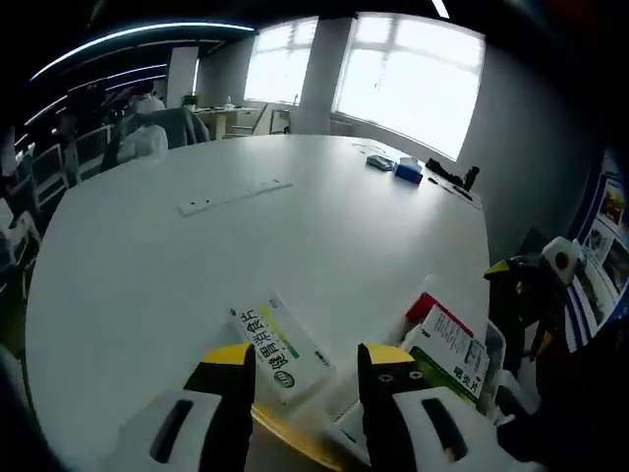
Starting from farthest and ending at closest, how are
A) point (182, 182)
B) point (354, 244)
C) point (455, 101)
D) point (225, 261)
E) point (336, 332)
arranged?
point (455, 101), point (182, 182), point (354, 244), point (225, 261), point (336, 332)

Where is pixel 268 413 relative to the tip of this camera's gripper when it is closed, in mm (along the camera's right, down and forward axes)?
(-35, 93, 12)

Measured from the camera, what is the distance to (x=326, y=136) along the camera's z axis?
4.202ft

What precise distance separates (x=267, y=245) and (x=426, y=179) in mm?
1035

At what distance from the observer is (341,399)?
0.17 meters

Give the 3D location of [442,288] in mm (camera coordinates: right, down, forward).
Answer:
(251, 76, 335)

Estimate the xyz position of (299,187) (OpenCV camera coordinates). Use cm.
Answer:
(-3.2, -16.2, 52.9)

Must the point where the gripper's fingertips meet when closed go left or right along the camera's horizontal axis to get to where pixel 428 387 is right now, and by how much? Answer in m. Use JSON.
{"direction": "right", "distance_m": 0.046}

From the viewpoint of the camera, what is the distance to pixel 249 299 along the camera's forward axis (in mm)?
253

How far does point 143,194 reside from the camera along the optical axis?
0.39m

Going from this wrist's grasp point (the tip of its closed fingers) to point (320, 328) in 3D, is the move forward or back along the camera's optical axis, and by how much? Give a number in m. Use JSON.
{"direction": "forward", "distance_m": 0.115}

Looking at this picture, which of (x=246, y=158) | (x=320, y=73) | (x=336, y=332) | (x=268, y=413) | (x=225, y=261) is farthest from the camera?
(x=320, y=73)

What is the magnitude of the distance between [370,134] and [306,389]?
2562 mm

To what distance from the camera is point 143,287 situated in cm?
21.8

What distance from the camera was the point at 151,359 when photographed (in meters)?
0.15

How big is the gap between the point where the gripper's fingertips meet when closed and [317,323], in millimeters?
128

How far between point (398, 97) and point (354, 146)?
1.38 metres

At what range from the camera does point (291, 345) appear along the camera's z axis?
0.19 meters

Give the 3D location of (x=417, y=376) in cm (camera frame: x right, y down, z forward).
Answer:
(4.3, 5.2, 6.6)

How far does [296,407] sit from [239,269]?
200 mm

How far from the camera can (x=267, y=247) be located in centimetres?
33.2

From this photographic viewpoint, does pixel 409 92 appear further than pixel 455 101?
Yes

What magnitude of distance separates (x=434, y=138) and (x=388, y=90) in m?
0.78

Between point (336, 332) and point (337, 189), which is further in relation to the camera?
point (337, 189)

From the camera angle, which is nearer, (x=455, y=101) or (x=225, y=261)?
(x=225, y=261)

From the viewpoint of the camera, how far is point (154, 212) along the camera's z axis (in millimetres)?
344

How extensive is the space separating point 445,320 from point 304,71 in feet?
11.25
